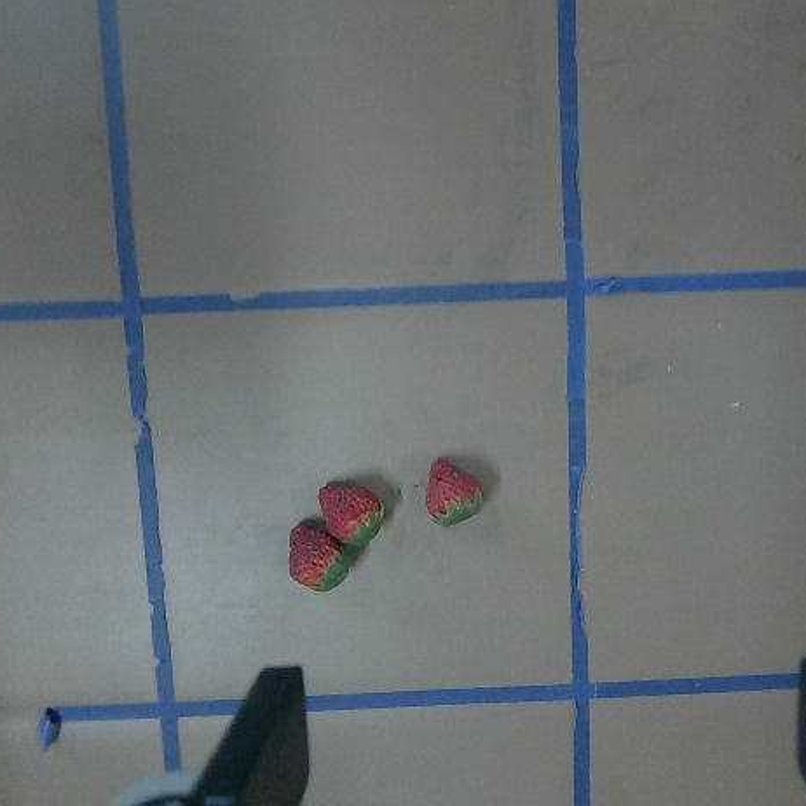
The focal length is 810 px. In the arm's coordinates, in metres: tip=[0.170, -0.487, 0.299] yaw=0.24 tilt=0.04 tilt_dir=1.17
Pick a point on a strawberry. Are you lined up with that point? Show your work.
Strawberry: pixel (454, 492)
Going straight down, the gripper lands at: (499, 455)
Gap right in the image ≈ -0.024 m
Gap up in the image ≈ -0.016 m
Image right, in the arm's axes = (cos(yaw), sin(yaw)) = (cos(0.24), sin(0.24)) = (0.971, 0.238)
Image up, in the arm's axes = (-sin(yaw), cos(yaw)) = (-0.238, 0.971)
Move = gap right × image right + gap up × image up = -0.024 × (0.971, 0.238) + (-0.016) × (-0.238, 0.971) = (-0.019, -0.021) m
New position = tip + move = (0.170, -0.487) + (-0.019, -0.021) = (0.151, -0.508) m
Distance to move = √((-0.019)² + (-0.021)²) = 0.028 m
Lined up (within 0.02 m)? 0.028 ≥ 0.02, so no
